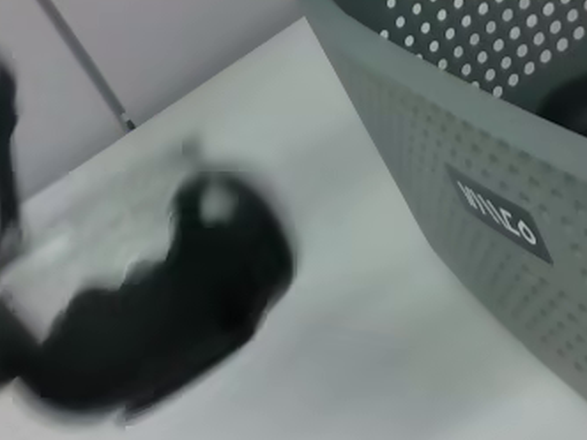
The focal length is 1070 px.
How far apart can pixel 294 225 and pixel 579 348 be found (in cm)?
25.2

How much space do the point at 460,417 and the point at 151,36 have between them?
17.78 inches

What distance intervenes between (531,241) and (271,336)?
0.215 meters

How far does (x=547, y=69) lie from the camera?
52.6 cm

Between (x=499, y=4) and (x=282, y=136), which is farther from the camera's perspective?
(x=282, y=136)

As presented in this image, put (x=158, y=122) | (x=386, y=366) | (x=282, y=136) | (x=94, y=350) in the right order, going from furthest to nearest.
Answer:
(x=158, y=122)
(x=282, y=136)
(x=386, y=366)
(x=94, y=350)

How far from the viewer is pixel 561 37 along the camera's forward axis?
20.58 inches

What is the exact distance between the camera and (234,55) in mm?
814

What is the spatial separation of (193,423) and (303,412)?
0.060 m

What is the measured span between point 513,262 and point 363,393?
12.4 centimetres

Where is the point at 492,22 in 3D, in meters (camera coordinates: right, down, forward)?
(0.093, -0.093, 0.508)

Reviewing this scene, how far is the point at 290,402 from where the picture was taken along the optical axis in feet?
1.577

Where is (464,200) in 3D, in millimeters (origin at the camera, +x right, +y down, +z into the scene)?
(59, -7, 370)

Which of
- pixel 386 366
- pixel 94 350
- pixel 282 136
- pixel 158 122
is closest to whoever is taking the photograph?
pixel 94 350

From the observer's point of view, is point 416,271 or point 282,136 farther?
point 282,136

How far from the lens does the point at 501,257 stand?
0.374m

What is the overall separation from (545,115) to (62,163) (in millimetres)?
410

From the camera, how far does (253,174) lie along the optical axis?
0.651 m

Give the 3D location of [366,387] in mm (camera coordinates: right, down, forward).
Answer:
(32, 73, 465)

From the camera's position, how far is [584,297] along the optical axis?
0.320 meters

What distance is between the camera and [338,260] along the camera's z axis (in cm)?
54.3

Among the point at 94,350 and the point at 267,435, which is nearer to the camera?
the point at 94,350

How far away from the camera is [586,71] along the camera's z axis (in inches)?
20.75
